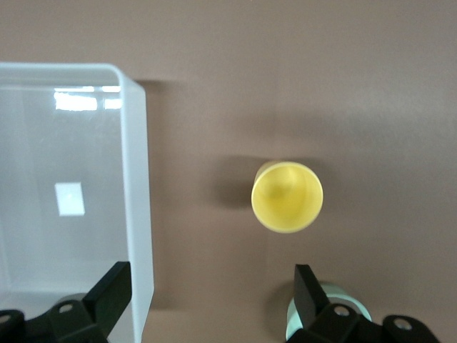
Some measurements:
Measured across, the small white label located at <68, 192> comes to 4 centimeters.
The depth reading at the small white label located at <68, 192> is 38 centimeters.
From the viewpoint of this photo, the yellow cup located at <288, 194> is 38 centimeters away.
